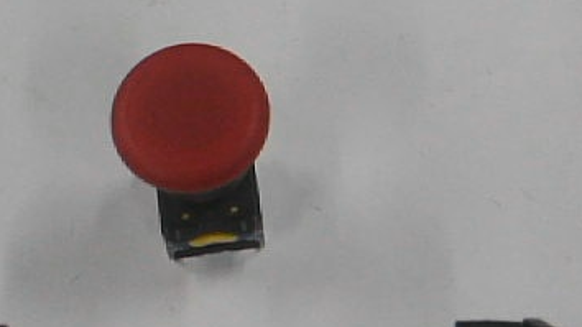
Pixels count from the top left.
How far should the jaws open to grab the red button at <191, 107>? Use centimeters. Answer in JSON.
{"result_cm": 3.7}
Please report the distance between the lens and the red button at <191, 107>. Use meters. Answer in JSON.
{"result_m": 0.191}
